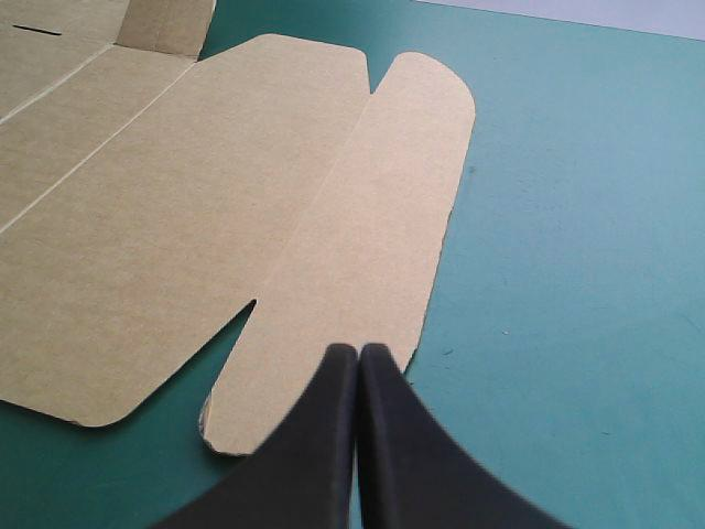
[INFO] the notch at (372, 77) observed depth (centimetres): 55.2
[INFO] distance camera to pixel (54, 202) (centimetres): 38.8
[INFO] shallower of pixel (240, 274) and pixel (610, 76): pixel (240, 274)
[INFO] estimated depth of pixel (182, 258) (centimetres): 35.5
